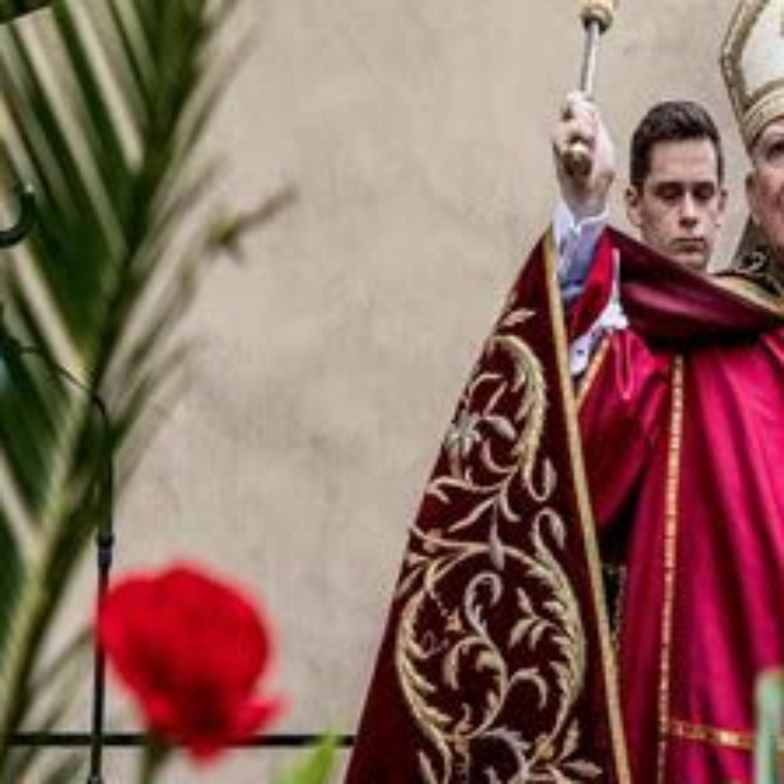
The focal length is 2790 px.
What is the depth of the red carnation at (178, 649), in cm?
75.0
